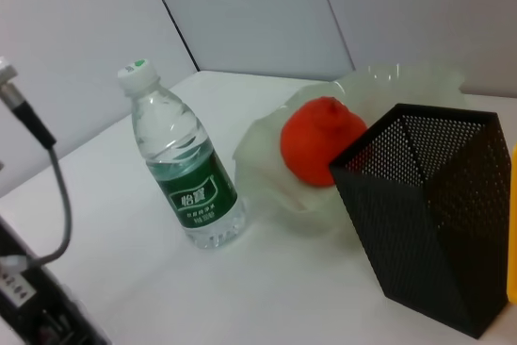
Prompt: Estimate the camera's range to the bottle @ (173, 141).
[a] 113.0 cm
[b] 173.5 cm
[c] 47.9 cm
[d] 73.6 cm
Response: [c]

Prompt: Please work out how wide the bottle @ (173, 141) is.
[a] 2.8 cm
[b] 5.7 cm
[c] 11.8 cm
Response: [b]

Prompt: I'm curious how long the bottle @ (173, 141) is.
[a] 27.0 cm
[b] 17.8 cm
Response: [b]

